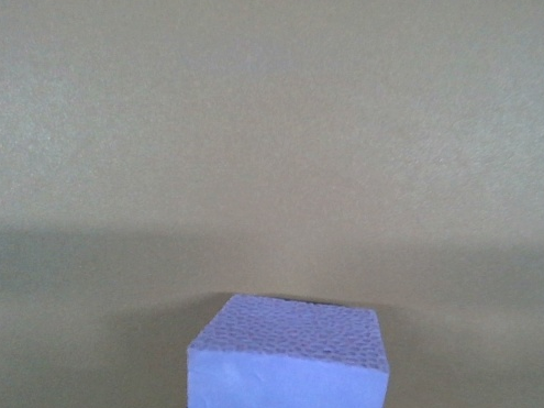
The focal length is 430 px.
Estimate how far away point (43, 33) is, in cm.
17.3
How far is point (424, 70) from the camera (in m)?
0.18
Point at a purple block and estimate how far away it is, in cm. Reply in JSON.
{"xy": [281, 366], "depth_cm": 12.6}
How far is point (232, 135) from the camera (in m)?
0.18
